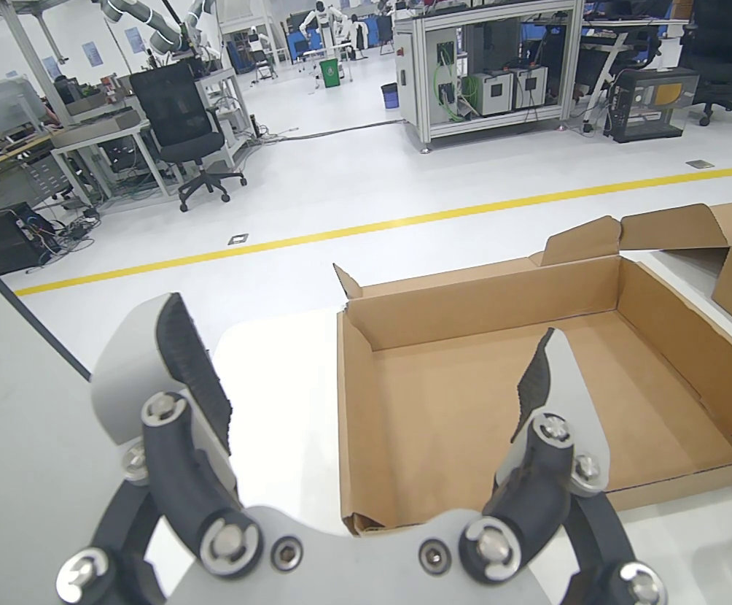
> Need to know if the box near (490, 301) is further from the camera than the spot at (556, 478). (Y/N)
Y
